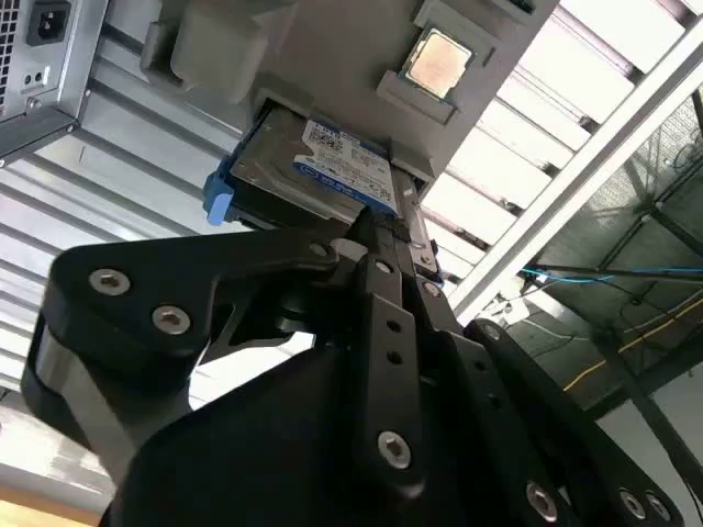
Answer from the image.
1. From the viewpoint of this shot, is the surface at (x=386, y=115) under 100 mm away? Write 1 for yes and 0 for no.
0
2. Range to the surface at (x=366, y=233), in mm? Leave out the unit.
150
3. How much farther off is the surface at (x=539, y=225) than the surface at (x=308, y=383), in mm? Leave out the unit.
282
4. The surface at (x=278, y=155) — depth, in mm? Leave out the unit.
210
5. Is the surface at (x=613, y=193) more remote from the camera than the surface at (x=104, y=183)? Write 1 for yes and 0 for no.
1
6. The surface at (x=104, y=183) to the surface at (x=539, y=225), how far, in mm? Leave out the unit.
357
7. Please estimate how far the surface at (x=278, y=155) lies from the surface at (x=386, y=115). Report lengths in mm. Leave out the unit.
121
